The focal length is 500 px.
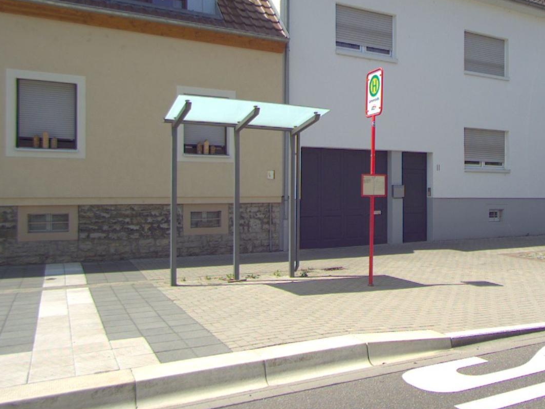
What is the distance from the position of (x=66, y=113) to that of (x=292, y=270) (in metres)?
5.65

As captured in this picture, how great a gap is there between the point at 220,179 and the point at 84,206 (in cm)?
283

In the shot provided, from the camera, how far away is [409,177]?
14.2m

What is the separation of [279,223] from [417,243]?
4.37 m

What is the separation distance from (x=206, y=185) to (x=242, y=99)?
82.6 inches

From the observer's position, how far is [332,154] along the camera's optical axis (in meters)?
13.3

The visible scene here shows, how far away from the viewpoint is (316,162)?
13172 mm

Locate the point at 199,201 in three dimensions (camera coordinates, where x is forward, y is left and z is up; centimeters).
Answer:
(1172, 159, 7)

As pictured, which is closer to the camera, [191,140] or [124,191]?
[124,191]

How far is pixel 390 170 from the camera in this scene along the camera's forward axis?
13.8m

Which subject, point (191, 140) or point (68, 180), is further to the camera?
point (191, 140)

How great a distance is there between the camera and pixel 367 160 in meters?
13.8

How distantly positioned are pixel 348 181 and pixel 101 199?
6150 millimetres

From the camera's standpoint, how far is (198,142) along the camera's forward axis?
11840 millimetres

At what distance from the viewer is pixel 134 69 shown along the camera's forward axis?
11.1 meters

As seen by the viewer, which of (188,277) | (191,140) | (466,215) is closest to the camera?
(188,277)

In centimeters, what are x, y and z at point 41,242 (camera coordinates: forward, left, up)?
(1063, 444, -70)

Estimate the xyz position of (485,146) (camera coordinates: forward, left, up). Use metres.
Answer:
(15.26, -6.79, 1.77)

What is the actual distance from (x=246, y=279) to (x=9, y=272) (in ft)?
15.4

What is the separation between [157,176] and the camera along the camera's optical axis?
37.2 feet

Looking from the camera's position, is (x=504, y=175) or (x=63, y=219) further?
(x=504, y=175)

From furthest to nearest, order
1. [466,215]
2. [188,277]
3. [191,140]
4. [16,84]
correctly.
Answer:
[466,215] > [191,140] > [16,84] > [188,277]

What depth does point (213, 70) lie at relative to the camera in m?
11.7
